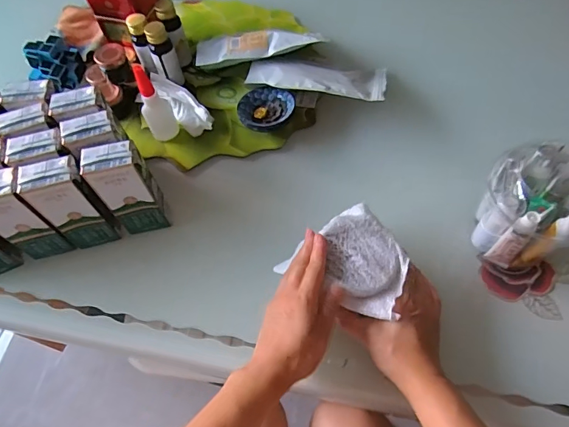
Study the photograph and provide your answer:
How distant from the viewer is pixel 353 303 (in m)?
0.423

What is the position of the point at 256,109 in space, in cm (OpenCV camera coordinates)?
(-4.0, -14.8, 60.1)

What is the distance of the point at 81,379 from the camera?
0.914 meters

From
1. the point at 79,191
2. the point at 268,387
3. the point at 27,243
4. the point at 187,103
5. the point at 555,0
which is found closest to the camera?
the point at 268,387

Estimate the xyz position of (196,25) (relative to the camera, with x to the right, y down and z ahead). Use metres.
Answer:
(-0.159, -0.337, 0.753)

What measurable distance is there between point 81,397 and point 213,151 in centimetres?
64.8

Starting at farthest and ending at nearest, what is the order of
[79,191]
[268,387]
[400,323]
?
1. [79,191]
2. [400,323]
3. [268,387]

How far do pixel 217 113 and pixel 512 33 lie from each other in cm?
53.7

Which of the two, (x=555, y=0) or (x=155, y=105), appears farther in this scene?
(x=555, y=0)

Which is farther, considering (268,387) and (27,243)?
(27,243)

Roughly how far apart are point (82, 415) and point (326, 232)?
2.433ft

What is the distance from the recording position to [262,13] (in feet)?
2.502

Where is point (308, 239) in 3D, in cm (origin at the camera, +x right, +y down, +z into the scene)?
(2.6, 2.9, 45.5)

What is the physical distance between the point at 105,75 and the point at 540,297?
65.2 cm

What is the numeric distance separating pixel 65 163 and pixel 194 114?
0.216 m

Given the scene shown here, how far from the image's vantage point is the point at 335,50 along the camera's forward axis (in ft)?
2.111

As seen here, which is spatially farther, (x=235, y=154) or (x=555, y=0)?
(x=555, y=0)

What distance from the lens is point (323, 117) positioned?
626 millimetres

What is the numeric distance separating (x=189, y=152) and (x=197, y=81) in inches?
5.70

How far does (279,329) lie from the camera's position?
0.393 m

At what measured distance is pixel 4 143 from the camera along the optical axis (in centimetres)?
46.7

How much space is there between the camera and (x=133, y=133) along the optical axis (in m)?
0.616

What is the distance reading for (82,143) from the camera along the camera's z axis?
0.461 metres
